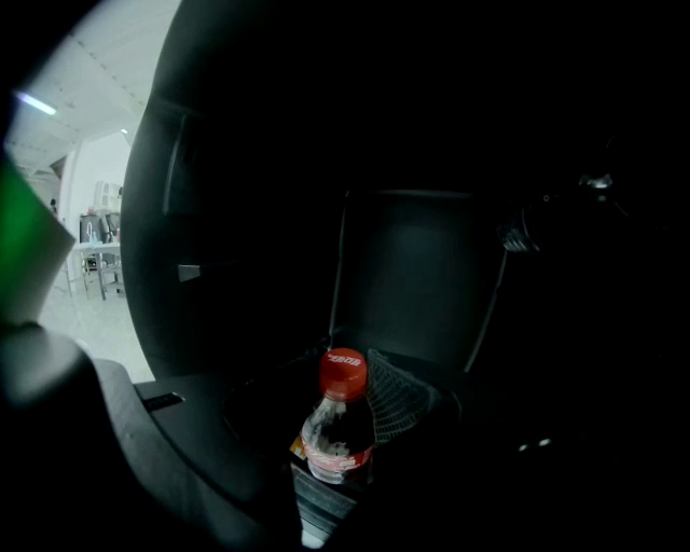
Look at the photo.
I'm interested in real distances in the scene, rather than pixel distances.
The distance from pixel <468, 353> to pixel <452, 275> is 137 mm.
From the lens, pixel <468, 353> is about 217 mm away.
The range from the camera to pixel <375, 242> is 289 mm.
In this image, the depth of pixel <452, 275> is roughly 228 mm.
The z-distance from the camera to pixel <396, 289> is 276 mm.
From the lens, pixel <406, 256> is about 263 mm away.
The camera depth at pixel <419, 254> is 252 mm.
